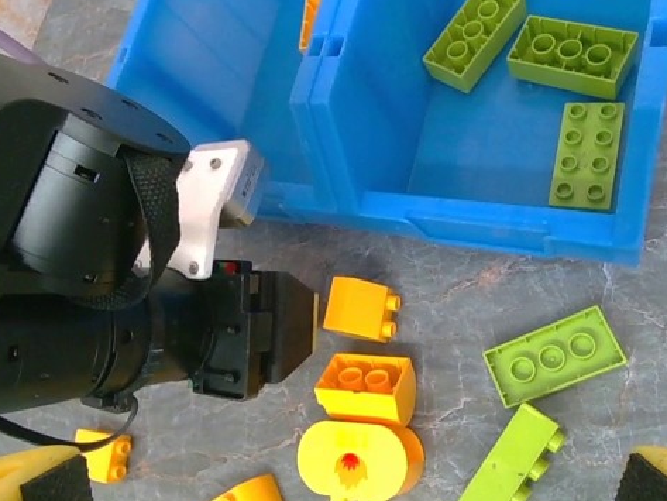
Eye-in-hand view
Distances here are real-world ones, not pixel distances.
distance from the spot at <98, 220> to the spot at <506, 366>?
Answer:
Around 8.5 in.
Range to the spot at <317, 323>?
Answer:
Around 14.0 in.
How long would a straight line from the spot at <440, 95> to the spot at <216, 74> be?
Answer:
Around 6.5 in.
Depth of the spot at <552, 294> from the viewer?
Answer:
Around 11.8 in.
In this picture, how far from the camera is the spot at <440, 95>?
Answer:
Around 14.3 in.
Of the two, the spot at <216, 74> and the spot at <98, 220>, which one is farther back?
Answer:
The spot at <216, 74>.
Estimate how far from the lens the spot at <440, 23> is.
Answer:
Around 14.4 in.
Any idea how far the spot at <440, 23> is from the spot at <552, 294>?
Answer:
Around 7.6 in.
